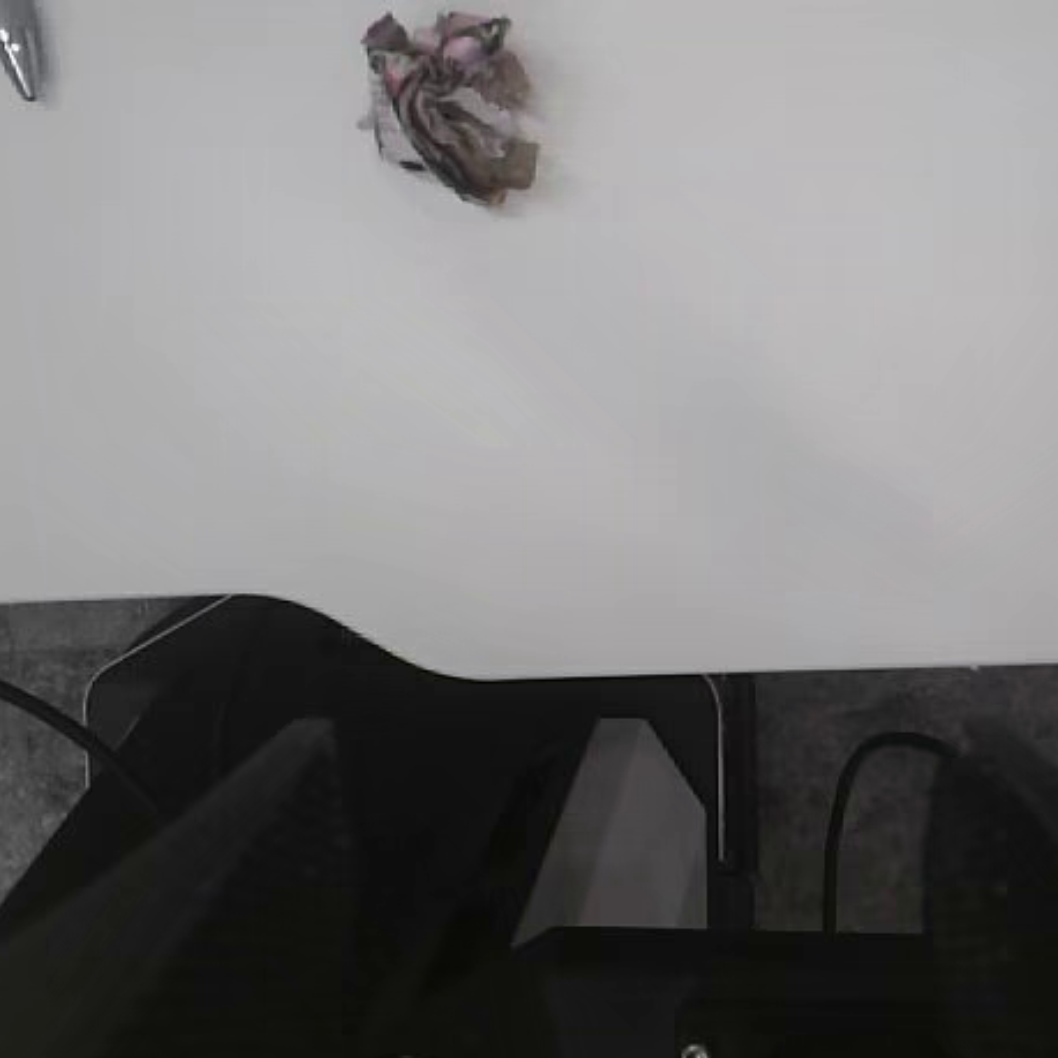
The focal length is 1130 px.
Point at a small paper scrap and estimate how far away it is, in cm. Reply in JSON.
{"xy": [449, 93], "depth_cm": 25.4}
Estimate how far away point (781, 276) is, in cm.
27.4
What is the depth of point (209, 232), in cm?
28.7
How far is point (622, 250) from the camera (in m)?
0.277
